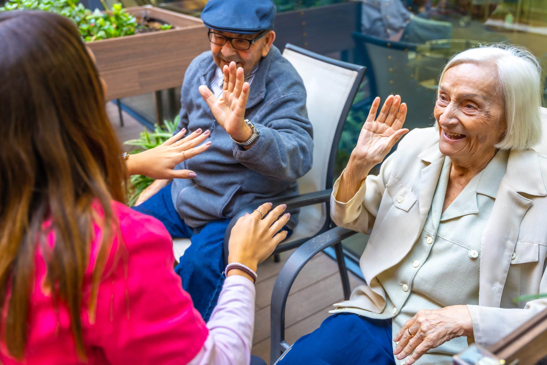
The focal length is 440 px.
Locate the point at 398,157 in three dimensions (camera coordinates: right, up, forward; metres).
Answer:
(0.44, 0.09, 1.56)

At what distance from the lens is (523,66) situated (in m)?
1.26

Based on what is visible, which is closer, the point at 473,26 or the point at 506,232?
the point at 506,232

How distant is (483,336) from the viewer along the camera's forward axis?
46.9 inches

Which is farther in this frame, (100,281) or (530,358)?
(100,281)

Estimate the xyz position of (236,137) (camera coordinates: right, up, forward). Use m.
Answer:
(-0.13, 0.16, 1.57)

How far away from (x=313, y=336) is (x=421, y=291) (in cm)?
39

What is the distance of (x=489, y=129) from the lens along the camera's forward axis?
4.30ft

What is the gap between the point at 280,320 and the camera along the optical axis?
5.10 ft

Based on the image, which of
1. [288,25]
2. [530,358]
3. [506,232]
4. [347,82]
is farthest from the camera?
[288,25]

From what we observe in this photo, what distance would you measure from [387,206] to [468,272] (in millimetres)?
351

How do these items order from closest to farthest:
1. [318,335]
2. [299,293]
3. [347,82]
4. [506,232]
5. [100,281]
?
[100,281] < [506,232] < [318,335] < [347,82] < [299,293]

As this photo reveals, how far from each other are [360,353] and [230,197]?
2.59 ft

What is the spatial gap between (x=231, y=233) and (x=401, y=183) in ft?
2.11

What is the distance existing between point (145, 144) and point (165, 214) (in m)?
0.89

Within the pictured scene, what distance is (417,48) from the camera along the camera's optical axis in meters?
2.19

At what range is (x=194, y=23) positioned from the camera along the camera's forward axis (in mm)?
3275

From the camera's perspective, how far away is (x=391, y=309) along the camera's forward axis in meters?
1.49

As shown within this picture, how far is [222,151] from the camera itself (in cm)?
186

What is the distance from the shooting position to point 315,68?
2.09 metres

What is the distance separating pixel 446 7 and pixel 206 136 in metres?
1.29

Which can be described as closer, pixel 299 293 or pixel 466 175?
pixel 466 175

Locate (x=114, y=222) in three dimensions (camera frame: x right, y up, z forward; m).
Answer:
(-0.27, -0.07, 0.76)
